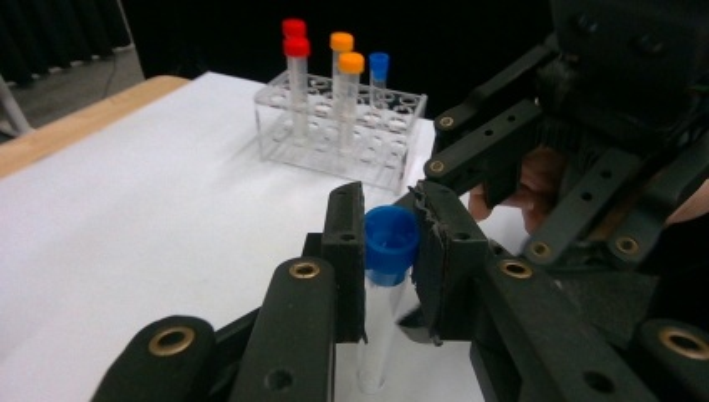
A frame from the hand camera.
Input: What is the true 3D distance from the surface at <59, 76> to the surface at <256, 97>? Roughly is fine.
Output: 226 centimetres
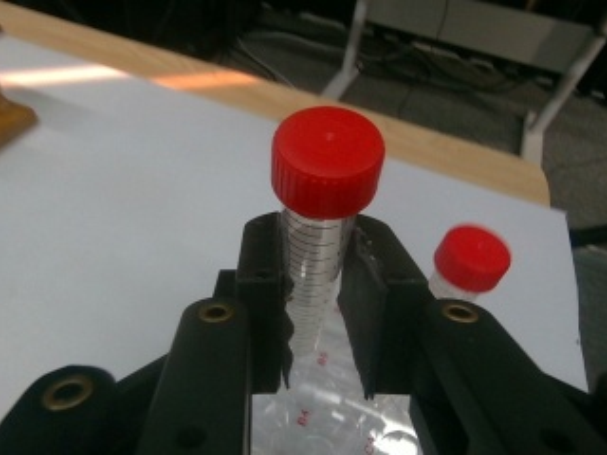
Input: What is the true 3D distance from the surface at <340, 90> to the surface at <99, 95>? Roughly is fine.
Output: 134 centimetres
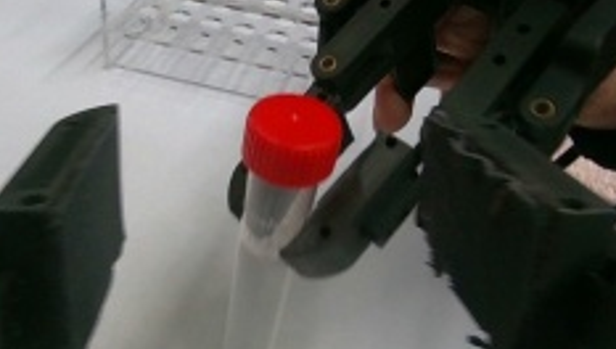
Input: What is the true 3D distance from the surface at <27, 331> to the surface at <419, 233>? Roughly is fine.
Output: 26 centimetres
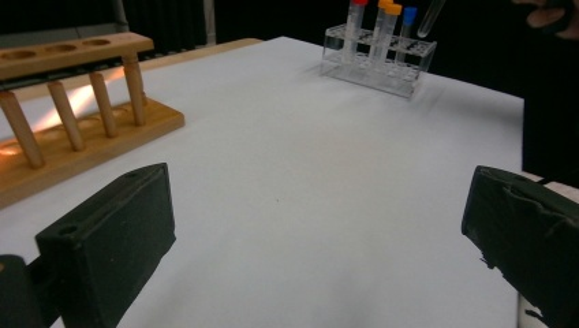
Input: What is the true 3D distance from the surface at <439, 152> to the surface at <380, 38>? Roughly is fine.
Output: 21 centimetres
